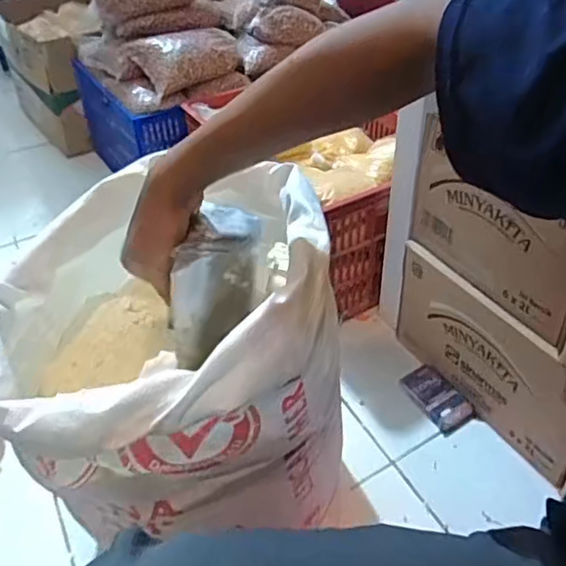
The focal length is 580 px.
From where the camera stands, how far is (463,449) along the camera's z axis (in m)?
0.844

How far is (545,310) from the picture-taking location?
0.687 meters

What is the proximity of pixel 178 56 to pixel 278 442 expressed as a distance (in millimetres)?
881

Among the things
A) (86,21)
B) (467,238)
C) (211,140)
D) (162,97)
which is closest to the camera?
(211,140)

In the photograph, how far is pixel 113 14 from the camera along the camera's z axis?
3.897 ft

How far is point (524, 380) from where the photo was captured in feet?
2.480

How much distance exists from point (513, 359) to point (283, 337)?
1.495ft

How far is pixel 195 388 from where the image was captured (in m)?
0.412

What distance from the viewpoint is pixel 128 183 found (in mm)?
615

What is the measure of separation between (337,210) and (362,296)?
244 mm

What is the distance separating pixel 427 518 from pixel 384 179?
0.502 metres

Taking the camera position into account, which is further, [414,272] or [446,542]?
[414,272]

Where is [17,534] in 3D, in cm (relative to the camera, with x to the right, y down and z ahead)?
(-30.5, 28.9, 76.0)

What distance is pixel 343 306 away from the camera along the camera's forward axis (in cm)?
104.1

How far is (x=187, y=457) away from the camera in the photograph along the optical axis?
0.464 m

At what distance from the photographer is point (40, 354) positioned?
687mm

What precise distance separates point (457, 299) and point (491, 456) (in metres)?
0.226

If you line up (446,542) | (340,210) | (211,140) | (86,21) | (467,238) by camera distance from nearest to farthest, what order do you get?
(446,542), (211,140), (467,238), (340,210), (86,21)

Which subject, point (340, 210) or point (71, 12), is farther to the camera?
point (71, 12)

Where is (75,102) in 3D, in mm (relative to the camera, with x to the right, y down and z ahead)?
(-492, -440, 1425)

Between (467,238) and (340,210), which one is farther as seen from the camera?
(340,210)

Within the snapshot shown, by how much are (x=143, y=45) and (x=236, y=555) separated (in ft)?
3.682

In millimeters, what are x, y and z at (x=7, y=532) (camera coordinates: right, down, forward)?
(-314, 285, 757)
